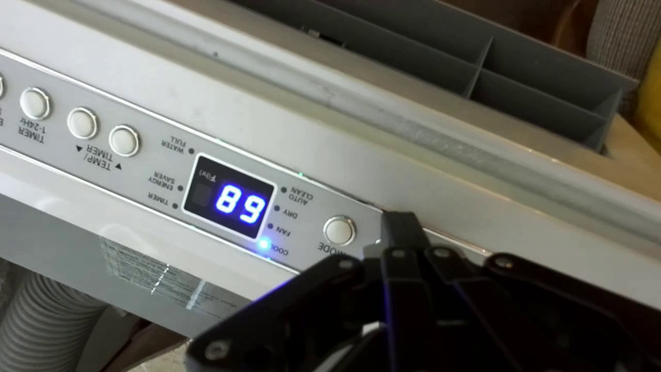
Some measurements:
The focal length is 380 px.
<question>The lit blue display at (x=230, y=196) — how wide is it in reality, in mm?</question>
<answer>42 millimetres.</answer>
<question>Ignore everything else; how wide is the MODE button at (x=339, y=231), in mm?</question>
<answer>16 millimetres.</answer>
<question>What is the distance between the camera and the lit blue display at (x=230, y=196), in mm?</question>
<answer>187 millimetres.</answer>
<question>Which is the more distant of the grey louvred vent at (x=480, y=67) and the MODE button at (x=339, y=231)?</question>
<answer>The grey louvred vent.</answer>
